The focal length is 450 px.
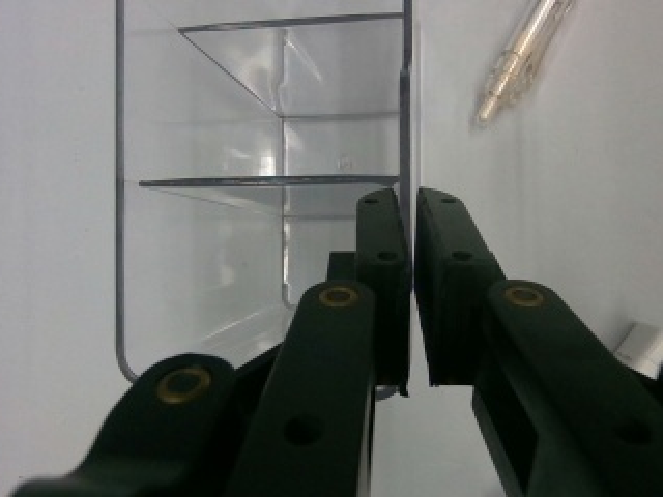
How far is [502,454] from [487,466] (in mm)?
130

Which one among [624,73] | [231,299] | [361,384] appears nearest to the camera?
[361,384]

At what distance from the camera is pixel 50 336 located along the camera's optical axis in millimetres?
228

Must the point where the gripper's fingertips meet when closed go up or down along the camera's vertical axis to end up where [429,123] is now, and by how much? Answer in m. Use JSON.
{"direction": "up", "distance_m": 0.054}

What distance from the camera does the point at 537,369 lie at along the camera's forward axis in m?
0.059

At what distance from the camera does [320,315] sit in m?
0.074

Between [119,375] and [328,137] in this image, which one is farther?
[119,375]

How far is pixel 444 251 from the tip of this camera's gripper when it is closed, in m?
0.025

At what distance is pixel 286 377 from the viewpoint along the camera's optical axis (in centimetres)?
6.2

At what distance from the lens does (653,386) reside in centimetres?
6.0

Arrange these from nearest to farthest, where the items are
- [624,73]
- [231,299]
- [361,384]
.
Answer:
[361,384], [624,73], [231,299]

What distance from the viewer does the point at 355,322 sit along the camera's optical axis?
7.2 cm

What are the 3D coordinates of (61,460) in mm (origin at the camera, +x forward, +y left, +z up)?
(228, 129, -102)

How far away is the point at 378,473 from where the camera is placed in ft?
0.630

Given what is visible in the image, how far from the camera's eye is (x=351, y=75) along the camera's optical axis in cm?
19.2

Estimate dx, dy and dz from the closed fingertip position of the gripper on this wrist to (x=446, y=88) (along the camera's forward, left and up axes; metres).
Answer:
(0.072, -0.027, 0.069)

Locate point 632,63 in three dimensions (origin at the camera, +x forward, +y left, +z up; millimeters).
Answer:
(165, -119, 73)

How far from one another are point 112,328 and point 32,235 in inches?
2.39

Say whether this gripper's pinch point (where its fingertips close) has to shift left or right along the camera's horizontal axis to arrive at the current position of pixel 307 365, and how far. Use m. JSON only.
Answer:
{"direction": "left", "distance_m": 0.024}

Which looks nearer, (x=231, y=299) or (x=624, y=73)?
(x=624, y=73)

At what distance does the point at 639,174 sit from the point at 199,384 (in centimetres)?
17.9

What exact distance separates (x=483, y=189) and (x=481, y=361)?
115mm

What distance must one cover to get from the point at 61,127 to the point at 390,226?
19.6 centimetres

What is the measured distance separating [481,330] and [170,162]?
17.5 cm

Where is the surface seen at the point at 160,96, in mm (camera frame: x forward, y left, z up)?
(213, 77, 70)

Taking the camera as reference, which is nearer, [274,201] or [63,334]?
[274,201]

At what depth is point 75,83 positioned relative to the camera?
0.223 m
